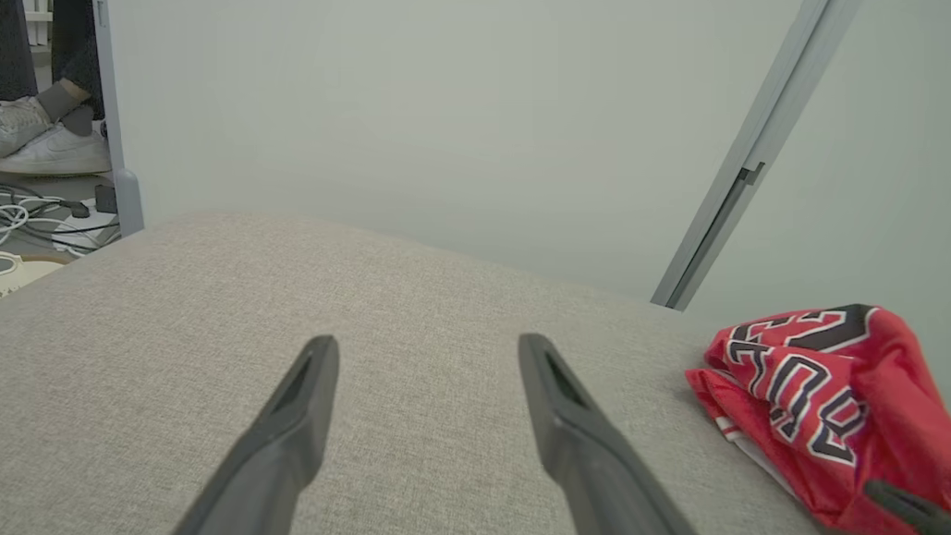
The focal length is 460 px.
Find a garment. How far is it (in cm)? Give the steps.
Pixel: (828, 407)
Endpoints: (790, 493), (920, 347)
Apparent size = √((920 - 790)² + (493 - 347)²) = 195 px
True size ≈ 11.0 cm
Distance = focal length × true size / apparent size = 460 × 11.0 / 195 = 25.9 cm
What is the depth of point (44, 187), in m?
1.181
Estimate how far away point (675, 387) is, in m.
0.326
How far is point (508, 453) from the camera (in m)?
0.245
